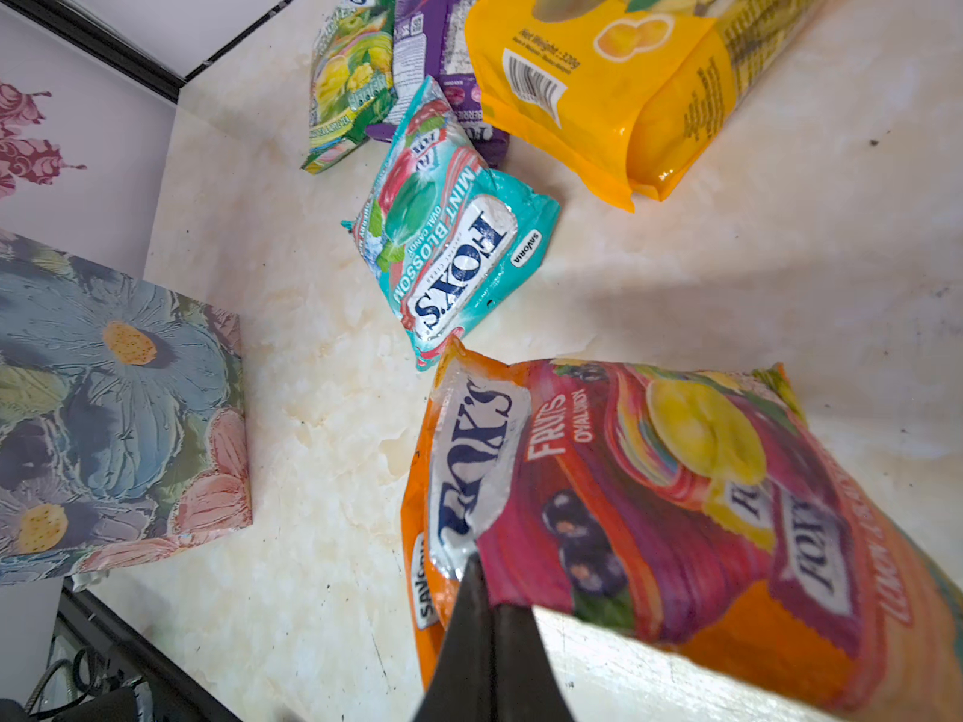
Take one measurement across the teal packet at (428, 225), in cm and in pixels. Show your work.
True size ≈ 12.3 cm
Opposite edges: (378, 175), (502, 299)
Size in pixels = √((502 − 378)² + (299 − 175)²) = 175 px
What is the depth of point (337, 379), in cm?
34.0
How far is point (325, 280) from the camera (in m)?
0.37
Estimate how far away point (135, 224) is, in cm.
65.7
